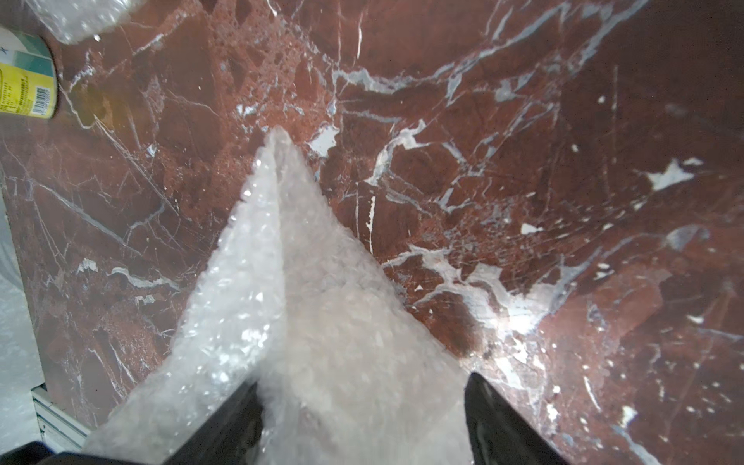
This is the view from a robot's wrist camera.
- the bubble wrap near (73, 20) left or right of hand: left
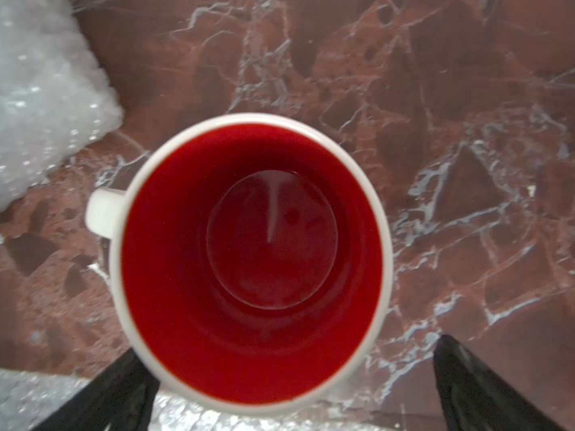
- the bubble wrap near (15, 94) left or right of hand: left
